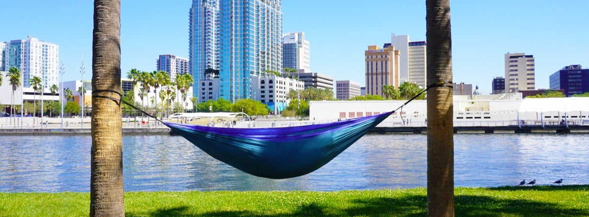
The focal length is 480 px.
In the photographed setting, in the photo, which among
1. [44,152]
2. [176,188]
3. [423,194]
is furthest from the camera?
[44,152]

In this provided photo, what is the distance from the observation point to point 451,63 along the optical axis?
14.0 ft

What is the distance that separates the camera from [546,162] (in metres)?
21.1

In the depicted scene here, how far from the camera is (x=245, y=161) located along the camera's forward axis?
16.8ft

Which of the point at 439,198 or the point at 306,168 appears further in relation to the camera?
the point at 306,168

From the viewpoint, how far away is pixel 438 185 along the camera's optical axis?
416 centimetres

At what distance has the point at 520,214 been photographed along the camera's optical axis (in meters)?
6.21

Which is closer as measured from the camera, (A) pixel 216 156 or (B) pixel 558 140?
(A) pixel 216 156

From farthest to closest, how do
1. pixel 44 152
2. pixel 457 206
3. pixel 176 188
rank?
pixel 44 152
pixel 176 188
pixel 457 206

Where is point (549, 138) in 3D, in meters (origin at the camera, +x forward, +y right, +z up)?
(38.01, 20.56, -2.46)

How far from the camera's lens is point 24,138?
46.2m

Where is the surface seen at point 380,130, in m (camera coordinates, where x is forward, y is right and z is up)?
(50.58, 9.09, -2.36)

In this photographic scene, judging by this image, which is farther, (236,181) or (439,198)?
(236,181)

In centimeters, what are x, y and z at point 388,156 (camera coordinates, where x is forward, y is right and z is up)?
(2491, 493, -252)

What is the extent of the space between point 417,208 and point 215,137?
342 centimetres

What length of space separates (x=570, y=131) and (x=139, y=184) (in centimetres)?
4406

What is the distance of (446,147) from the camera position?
412cm

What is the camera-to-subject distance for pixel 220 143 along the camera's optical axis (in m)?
4.93

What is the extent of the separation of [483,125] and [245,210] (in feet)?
170

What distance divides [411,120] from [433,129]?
193 feet

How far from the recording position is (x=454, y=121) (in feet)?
179

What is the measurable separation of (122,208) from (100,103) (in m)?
0.87

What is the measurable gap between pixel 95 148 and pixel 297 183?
11.2m
